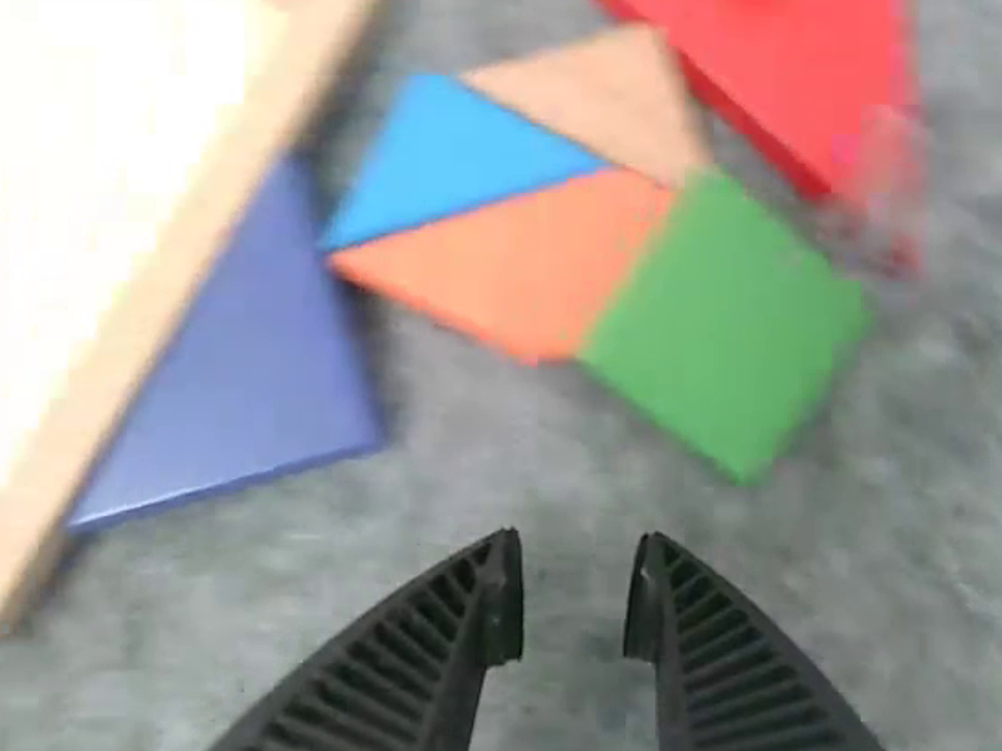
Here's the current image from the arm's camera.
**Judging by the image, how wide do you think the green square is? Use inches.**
1.4 inches

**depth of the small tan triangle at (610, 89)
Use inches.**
5.4 inches

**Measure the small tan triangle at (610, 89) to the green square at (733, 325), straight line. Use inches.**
1.8 inches

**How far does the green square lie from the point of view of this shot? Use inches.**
5.0 inches

